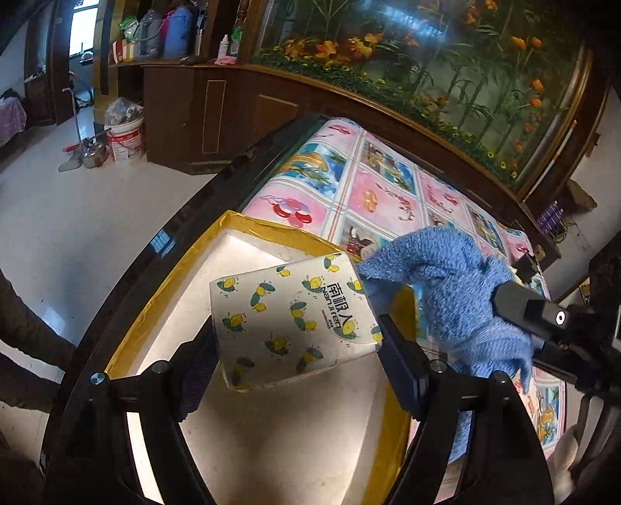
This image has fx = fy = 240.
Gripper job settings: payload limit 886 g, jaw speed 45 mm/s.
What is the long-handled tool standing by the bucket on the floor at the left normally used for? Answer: Cleaning the floor.
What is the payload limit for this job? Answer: The payload limit is 886 g.
Which sits further from the lens, the surface at column 306, row 268 or the box @ column 162, row 295? Answer: The box @ column 162, row 295.
For the surface at column 118, row 278 and the surface at column 196, row 144, whose distance to the camera is larger? Answer: The surface at column 196, row 144.
Looking at this photo, what's the depth of the tissue pack @ column 290, row 322? Answer: 10.1 centimetres.
the depth at the surface at column 455, row 224? Answer: 39.7 centimetres.
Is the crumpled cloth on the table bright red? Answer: No, it's blue.
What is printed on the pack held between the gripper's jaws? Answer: It has yellow lemons with green leaves on a pale background, plus some dark lettering.
